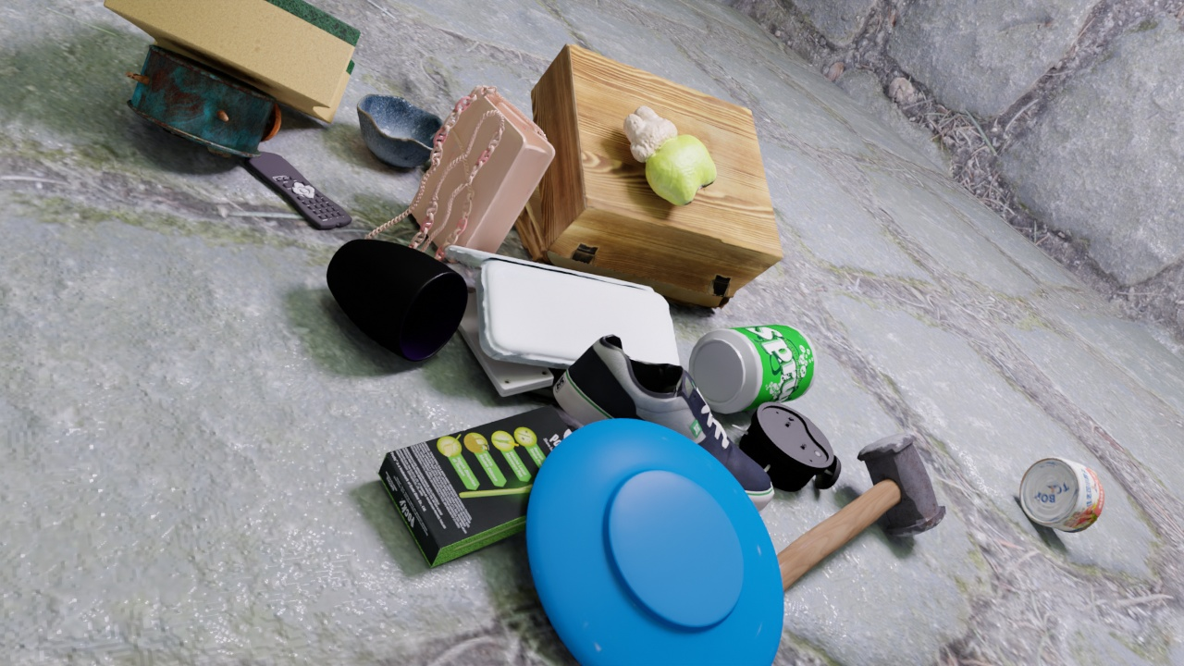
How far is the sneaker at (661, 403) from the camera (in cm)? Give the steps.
Opposite edges: (552, 386), (773, 493)
Real size across the view ≈ 21.5 cm
Size in the image = √((773 - 552)² + (493 - 386)²) = 246 px
Focal length ≈ 850 px
Distance from the camera = focal length × real size / size in the image = 850 × 21.5 / 246 = 74.3 cm
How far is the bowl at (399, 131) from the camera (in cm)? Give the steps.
Opposite edges: (358, 123), (442, 123)
Real size across the view ≈ 9.6 cm
Size in the image = 442 - 358 = 84 px
Distance from the camera = focal length × real size / size in the image = 850 × 9.6 / 84 = 97.1 cm
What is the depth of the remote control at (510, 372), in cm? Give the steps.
Opposite edges: (468, 294), (553, 381)
Real size across the view ≈ 11.1 cm
Size in the image = √((553 - 468)² + (381 - 294)²) = 122 px
Distance from the camera = focal length × real size / size in the image = 850 × 11.1 / 122 = 77.3 cm
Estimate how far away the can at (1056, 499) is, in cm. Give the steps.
Opposite edges: (1019, 494), (1104, 494)
Real size across the view ≈ 10.4 cm
Size in the image = 1104 - 1019 = 85 px
Distance from the camera = focal length × real size / size in the image = 850 × 10.4 / 85 = 104.0 cm
